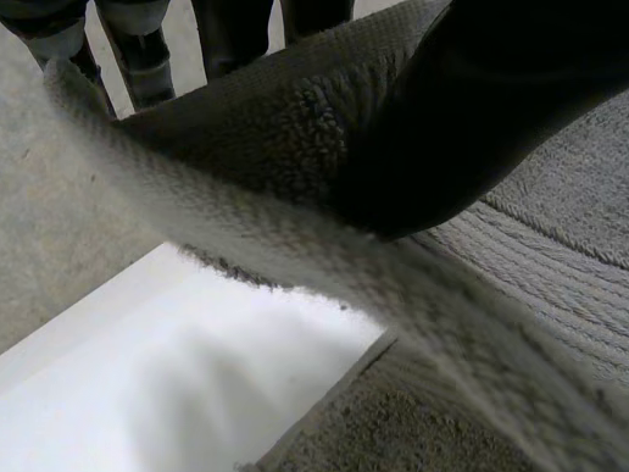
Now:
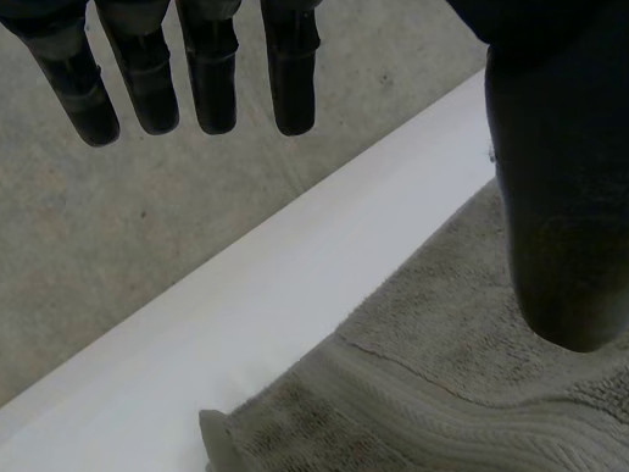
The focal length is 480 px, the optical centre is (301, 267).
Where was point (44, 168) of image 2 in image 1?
out of view
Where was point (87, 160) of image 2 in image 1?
[20, 104]
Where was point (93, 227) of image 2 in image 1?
[28, 190]
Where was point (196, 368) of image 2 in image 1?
[173, 358]
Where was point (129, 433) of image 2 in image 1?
[78, 451]
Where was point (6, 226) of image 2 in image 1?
out of view
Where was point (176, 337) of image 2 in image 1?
[139, 321]
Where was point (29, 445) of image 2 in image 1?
out of view
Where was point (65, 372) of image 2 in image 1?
out of view
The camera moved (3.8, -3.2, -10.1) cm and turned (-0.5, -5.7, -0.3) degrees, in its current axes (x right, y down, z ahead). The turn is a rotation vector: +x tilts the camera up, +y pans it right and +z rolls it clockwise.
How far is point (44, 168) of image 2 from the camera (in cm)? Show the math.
In image 1: out of view, so can't triangulate
Depth by eye: about 56.8 cm
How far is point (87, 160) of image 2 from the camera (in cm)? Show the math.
In image 1: (20, 104)
Lens distortion: small
With the camera's turn undone = (20, 104) rotated by (0.5, 5.7, 0.3) degrees = (81, 106)
Shift in y = 106 - 160 = -54 px
Pixels from centre = 106 - 267 = -161 px
Depth = (focal length * move down - pixels from centre * move ahead) / shift = (480 * (-3.2) - (-161) * (-10.1)) / (-54) = (-1536 - 1626.1) / (-54) = -3162.1 / (-54) = 58.6 cm
